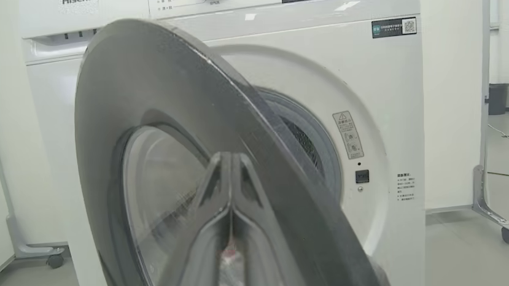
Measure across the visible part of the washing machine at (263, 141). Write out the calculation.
True size: about 59.4 cm
Opposite edges: (47, 156), (423, 131)
Size in pixels = sqrt((423 - 47)^2 + (156 - 131)^2) = 377 px
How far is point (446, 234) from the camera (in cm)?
108.6
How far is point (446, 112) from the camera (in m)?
1.043
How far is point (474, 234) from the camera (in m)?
1.061
